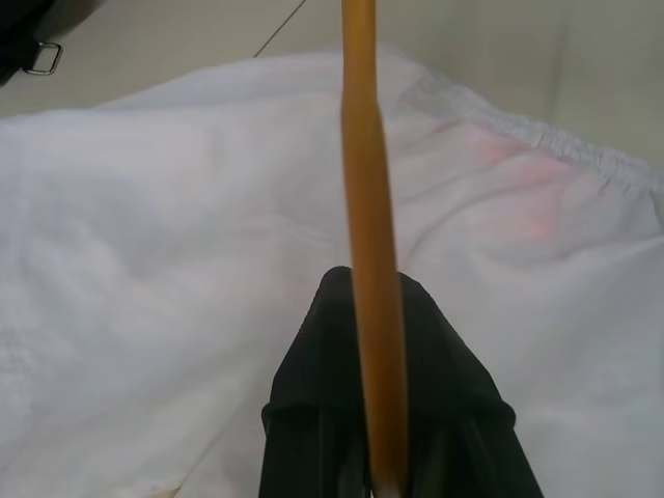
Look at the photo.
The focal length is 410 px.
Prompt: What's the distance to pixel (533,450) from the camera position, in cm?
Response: It's roughly 19.4 centimetres from the lens.

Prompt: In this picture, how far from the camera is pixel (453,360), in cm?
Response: Close to 6.3 centimetres.

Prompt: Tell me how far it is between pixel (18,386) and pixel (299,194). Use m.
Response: Close to 0.173 metres.

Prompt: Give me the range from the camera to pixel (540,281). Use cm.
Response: Pixel (540,281) sits about 22.7 centimetres away.

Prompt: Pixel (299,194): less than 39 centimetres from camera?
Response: Yes

